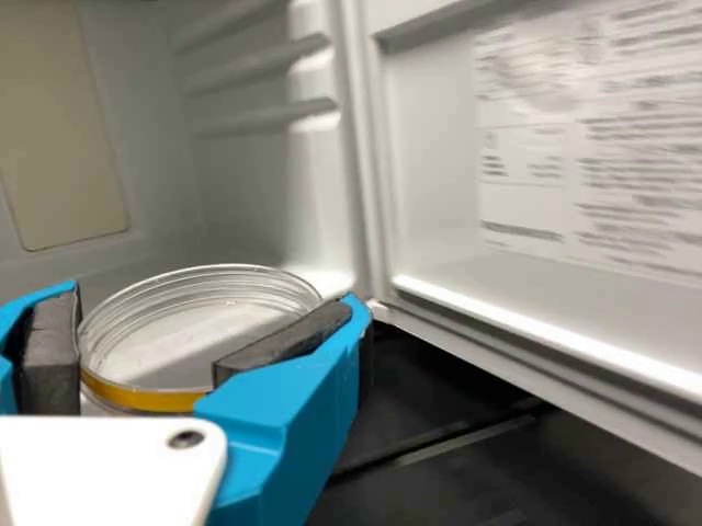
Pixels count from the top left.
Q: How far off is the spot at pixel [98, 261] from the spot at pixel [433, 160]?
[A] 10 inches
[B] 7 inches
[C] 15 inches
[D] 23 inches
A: C
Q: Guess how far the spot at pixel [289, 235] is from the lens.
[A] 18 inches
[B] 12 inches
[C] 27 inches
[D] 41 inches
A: A
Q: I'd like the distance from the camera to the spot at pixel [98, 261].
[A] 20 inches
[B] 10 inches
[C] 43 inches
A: A
